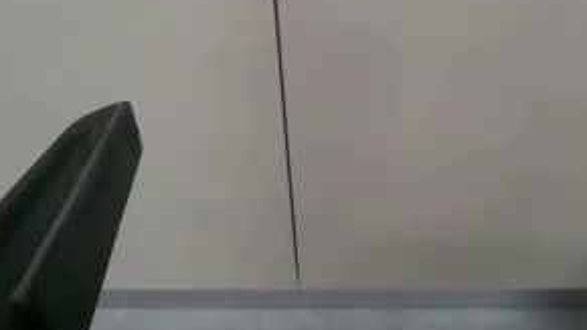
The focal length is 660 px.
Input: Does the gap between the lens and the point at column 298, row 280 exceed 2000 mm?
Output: Nope.
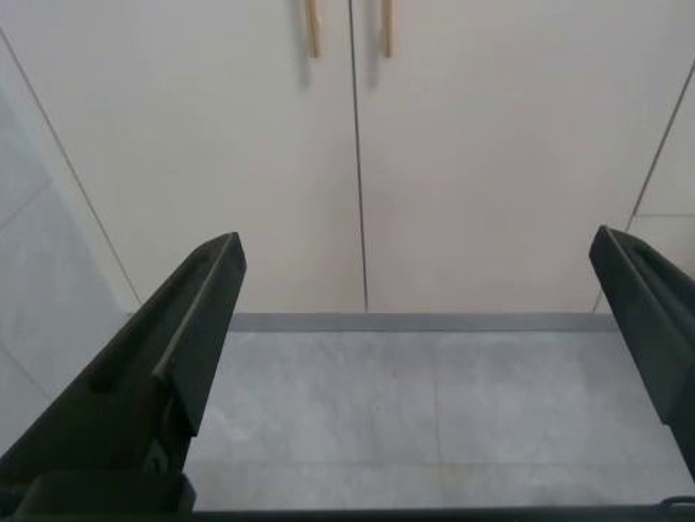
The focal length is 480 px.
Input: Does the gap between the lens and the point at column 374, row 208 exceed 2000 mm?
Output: Nope.
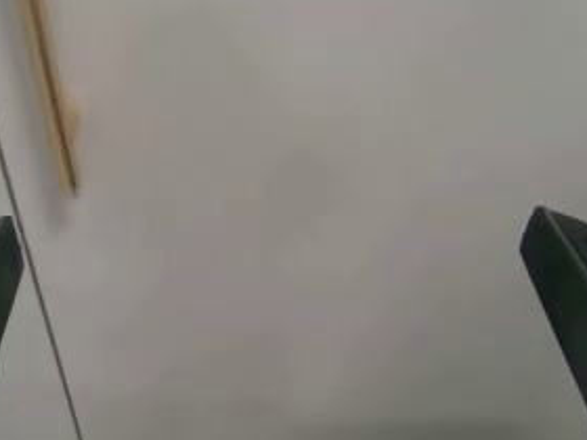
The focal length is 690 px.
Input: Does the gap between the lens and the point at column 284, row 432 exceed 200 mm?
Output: Yep.
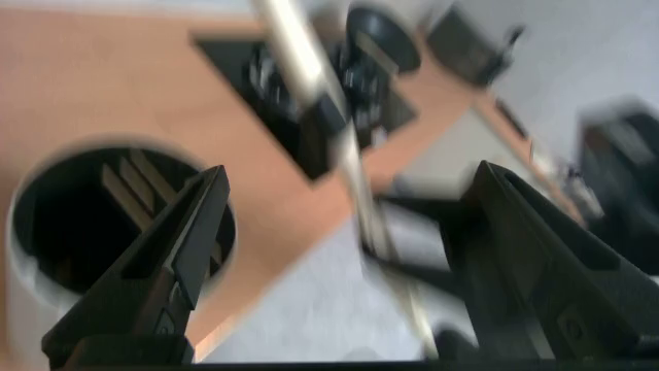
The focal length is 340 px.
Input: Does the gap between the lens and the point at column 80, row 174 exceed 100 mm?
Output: Yep.
